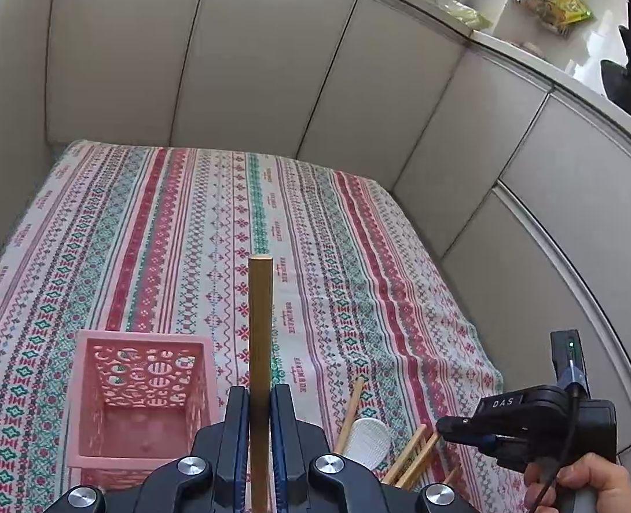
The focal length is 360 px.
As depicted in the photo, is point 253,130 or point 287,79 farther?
point 253,130

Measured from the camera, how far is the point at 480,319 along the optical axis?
909 millimetres

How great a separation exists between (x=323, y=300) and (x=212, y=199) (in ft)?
0.68

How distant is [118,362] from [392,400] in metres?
0.27

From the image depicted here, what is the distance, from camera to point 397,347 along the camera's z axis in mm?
403

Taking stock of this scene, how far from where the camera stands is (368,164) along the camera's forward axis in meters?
1.24

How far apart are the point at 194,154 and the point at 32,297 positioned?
1.164 feet

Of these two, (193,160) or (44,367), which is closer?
(44,367)

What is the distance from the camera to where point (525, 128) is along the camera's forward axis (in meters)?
0.79

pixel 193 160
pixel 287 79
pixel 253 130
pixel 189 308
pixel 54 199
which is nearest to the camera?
pixel 189 308

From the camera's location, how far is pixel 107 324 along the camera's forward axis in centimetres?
27.9

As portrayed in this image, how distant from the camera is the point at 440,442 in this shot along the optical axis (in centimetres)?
32.0

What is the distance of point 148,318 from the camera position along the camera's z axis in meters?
0.30

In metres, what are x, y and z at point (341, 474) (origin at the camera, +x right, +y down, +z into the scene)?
(0.008, 0.050, 0.072)

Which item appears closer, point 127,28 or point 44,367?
point 44,367

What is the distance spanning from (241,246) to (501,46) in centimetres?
98.3

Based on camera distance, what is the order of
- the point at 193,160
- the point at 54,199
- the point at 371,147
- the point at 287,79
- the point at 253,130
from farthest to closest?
the point at 371,147, the point at 253,130, the point at 287,79, the point at 193,160, the point at 54,199

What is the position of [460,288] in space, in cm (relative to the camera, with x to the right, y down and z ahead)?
(43.1, 8.1, 99.3)

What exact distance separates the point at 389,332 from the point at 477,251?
0.66m

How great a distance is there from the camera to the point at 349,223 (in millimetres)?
553

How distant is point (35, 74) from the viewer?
2.069 ft

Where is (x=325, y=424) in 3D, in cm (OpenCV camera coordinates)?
(1.2, 14.7, 29.1)

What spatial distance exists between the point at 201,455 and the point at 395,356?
1.064 feet
